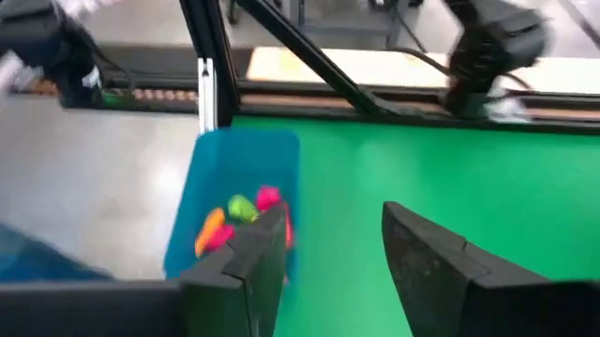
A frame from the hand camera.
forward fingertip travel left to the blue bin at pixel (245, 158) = 29.1 cm
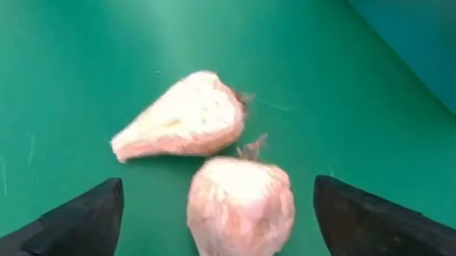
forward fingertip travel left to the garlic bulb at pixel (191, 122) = 4.5 cm
